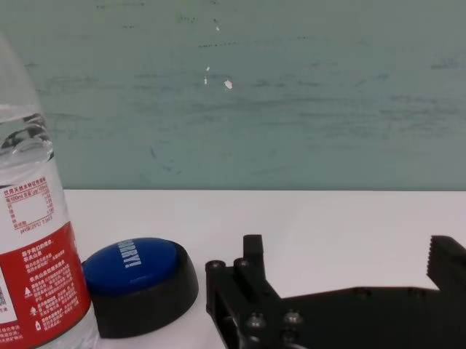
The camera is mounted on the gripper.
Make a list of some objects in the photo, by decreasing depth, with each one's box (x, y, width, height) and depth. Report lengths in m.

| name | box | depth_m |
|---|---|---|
| blue push button | [84, 238, 94, 57] | 0.290 |
| plastic water bottle | [0, 35, 98, 314] | 0.219 |

